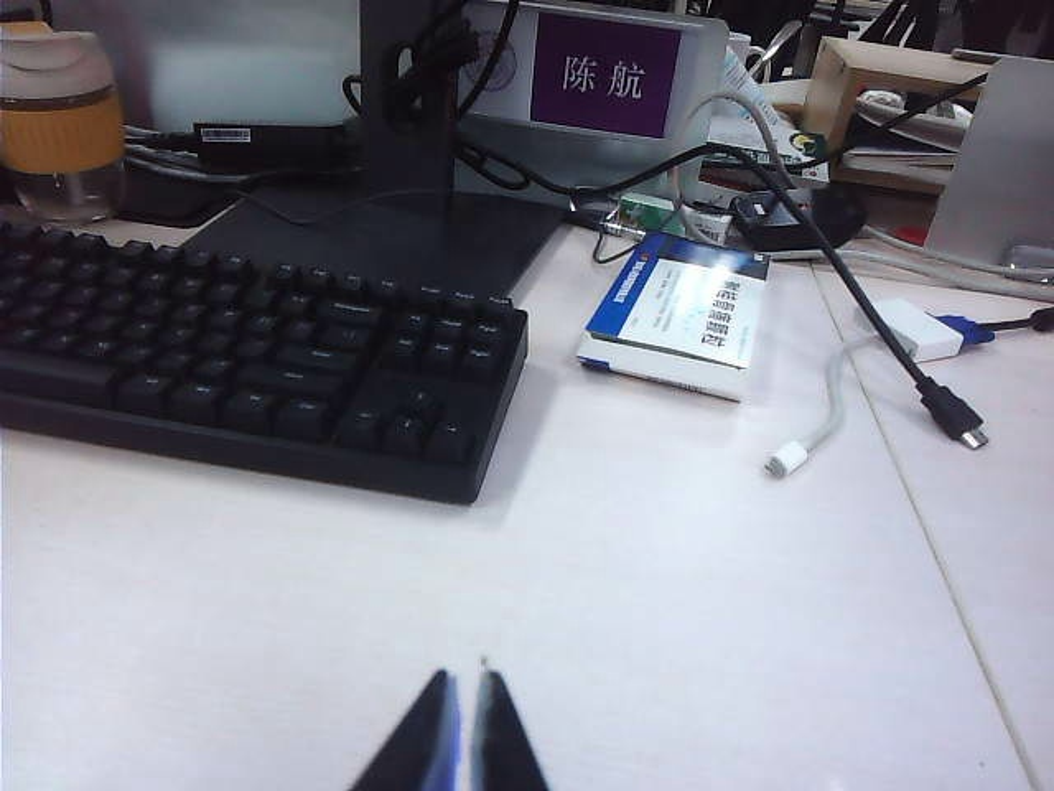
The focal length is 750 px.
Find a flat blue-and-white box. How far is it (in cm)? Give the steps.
Position in the image: (679, 312)
Edges: (606, 295), (760, 330)
Span in pixels = sqrt((760 - 606)**2 + (330 - 295)**2) = 158 px
Real span ~ 9.7 cm
Depth = focal length * real span / span in pixels = 750 * 9.7 / 158 = 46.0 cm
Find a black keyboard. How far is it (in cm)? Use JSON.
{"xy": [247, 356], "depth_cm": 35.8}
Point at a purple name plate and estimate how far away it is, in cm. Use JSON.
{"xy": [603, 76], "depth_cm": 59.7}
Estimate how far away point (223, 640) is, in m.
0.26
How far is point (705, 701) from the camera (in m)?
0.26
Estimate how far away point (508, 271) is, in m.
0.53
